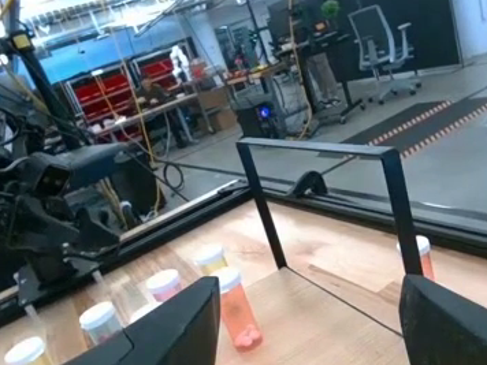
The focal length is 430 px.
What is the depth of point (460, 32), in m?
3.773
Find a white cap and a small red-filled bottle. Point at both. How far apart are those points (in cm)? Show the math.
White cap: at (99, 313), depth ~ 36.5 cm
Small red-filled bottle: at (235, 312), depth ~ 34.8 cm
Offset across the image ~ 11.7 cm
Depth offset = 36.5 - 34.8 = 1.7 cm
Total distance = sqrt(offset across the image**2 + depth offset**2) = sqrt(11.7**2 + 1.7**2) = 11.8 cm
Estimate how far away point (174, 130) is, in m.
4.253
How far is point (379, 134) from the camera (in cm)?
326.4
